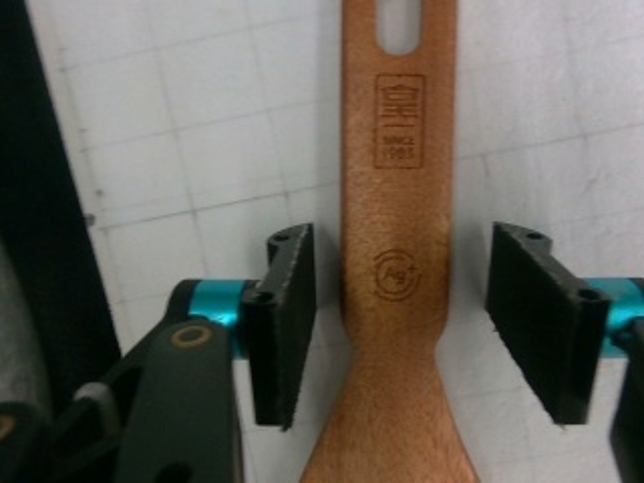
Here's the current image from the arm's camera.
**Question:** Depth estimate for the wooden spatula at (395,202), please. Round it. Say it as you would aloud.
**Answer:** Nine centimetres

**Question:** What distance separates the spot at (618,129) from the camera? Round it. Say it as you would aloud.
**Answer:** Nine centimetres

**Question:** Estimate the camera's range to the spot at (552,190). Round it. Say it as you would aloud.
**Answer:** Ten centimetres

